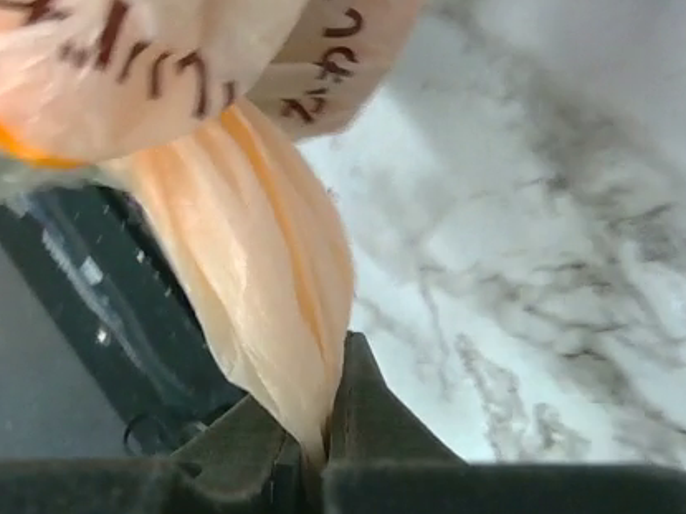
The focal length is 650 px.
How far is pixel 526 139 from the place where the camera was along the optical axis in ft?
0.73

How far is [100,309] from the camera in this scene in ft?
1.36

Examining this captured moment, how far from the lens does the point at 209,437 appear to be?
0.285ft

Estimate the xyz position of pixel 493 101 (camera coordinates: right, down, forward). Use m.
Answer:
(0.052, -0.054, 0.225)

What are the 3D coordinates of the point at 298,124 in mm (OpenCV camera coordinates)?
(-11, -34, 166)

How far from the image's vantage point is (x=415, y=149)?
24.9 centimetres

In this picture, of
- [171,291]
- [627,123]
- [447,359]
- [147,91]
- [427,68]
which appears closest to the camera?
[147,91]

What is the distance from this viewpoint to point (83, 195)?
1.274 feet

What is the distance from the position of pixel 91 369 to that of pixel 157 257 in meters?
0.13

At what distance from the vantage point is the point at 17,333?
0.49 m

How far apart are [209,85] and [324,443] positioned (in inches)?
2.19

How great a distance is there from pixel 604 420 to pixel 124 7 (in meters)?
0.22

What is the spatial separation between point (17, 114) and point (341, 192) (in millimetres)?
194

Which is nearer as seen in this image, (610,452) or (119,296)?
(610,452)

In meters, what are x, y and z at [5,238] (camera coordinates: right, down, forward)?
(-0.235, -0.013, 0.454)

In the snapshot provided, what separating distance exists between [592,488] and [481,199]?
8.38 inches

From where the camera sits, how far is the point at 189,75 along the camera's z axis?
3.79 inches

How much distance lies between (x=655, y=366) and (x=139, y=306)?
0.29 metres

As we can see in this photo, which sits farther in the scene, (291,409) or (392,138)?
(392,138)

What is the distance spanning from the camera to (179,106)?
97 millimetres

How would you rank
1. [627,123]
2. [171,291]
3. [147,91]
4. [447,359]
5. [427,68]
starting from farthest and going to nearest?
[171,291], [447,359], [427,68], [627,123], [147,91]

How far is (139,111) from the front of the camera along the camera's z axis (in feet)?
0.31

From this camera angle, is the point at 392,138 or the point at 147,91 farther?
the point at 392,138
